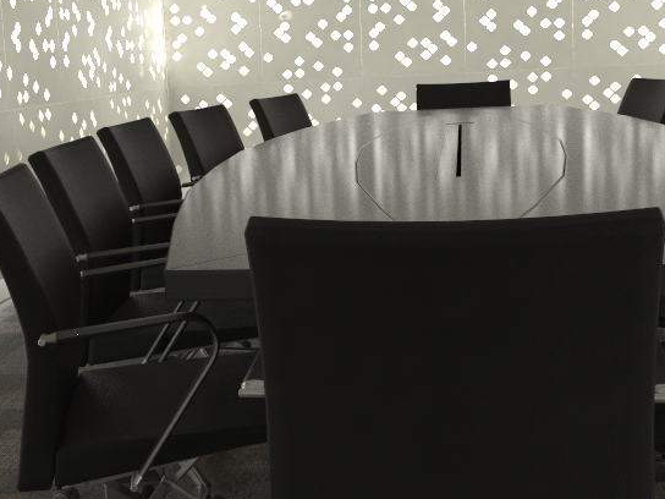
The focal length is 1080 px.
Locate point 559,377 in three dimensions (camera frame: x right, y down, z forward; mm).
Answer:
(231, 130, 1144)

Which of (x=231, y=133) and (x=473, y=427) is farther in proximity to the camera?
(x=231, y=133)

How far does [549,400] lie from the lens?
3.78 feet

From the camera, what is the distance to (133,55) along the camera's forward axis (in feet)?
19.2

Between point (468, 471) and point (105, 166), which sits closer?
point (468, 471)

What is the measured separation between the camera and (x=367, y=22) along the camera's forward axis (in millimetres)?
6329

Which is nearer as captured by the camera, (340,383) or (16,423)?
(340,383)

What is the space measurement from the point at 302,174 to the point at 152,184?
2.61ft

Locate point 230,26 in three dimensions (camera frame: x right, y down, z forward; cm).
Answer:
(-61, -134, 642)

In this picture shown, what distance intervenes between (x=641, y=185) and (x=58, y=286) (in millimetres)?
1041

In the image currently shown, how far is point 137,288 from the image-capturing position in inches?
114

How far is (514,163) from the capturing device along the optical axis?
2433 millimetres

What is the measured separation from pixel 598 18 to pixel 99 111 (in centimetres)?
285

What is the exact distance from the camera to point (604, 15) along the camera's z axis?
6.17 meters

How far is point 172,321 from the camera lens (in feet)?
4.97

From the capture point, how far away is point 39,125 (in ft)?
15.0

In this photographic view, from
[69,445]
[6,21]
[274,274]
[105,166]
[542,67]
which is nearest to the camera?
[274,274]

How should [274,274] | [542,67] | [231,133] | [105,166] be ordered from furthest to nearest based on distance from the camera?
[542,67] → [231,133] → [105,166] → [274,274]

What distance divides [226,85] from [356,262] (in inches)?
217

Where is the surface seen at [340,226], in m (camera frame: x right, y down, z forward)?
(0.01, -0.02, 1.10)

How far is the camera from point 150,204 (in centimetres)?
280

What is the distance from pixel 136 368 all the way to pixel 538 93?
4.76m

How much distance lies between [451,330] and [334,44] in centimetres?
542
